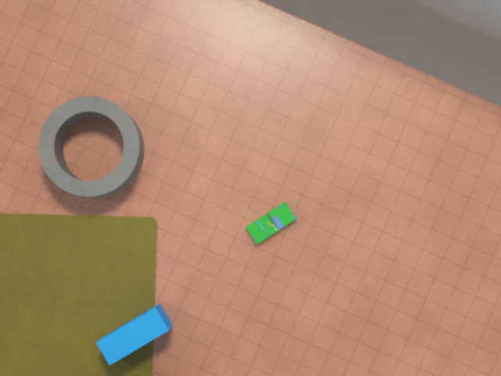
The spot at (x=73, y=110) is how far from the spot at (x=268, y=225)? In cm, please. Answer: 25.0
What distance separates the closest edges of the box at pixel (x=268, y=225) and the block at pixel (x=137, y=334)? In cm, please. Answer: 12.8
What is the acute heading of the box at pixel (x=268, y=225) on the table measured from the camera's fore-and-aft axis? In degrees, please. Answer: 53
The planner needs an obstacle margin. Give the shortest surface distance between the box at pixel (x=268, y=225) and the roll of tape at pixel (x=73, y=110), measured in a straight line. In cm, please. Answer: 13.7
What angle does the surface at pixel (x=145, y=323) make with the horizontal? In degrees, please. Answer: 0
